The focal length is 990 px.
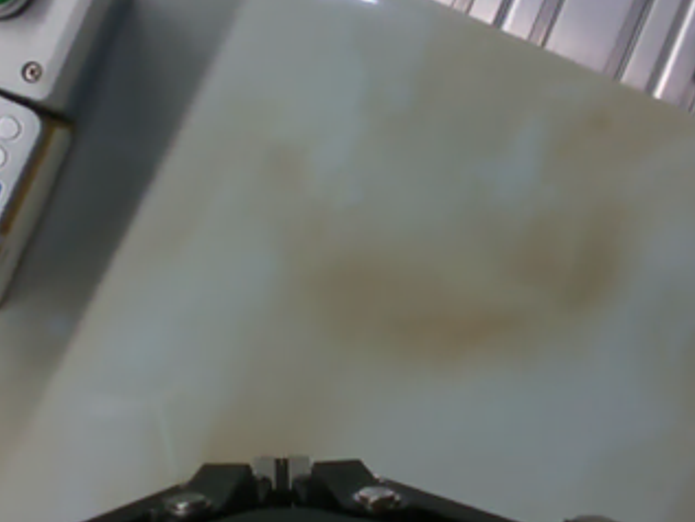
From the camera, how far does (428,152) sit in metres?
0.459

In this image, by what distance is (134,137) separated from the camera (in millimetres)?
442

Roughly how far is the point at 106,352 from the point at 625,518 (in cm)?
25.0

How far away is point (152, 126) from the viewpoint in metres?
0.443

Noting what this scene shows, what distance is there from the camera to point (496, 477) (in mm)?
465

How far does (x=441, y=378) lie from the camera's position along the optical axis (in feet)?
1.514

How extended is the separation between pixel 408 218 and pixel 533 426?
0.367 ft

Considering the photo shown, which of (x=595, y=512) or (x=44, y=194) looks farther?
(x=595, y=512)

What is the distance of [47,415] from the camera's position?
0.440m

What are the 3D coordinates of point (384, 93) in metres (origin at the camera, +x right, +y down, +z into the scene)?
(0.017, -0.078, 0.456)

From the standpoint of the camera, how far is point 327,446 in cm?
45.5

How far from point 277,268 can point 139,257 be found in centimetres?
6.3

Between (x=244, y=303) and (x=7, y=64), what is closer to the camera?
(x=7, y=64)

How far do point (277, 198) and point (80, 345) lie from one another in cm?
11.0

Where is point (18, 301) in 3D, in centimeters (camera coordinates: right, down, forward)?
(-14.7, 1.8, 43.8)

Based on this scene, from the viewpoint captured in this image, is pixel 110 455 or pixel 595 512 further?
pixel 595 512

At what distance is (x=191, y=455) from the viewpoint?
17.65 inches

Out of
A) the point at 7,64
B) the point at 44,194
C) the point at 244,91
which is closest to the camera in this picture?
the point at 7,64

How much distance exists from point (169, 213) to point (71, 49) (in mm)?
96

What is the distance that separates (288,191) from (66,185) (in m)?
0.100

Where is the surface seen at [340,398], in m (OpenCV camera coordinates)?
(-0.003, 0.062, 0.456)

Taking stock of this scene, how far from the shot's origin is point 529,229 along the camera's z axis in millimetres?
465

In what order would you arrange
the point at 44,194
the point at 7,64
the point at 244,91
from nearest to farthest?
the point at 7,64 → the point at 44,194 → the point at 244,91
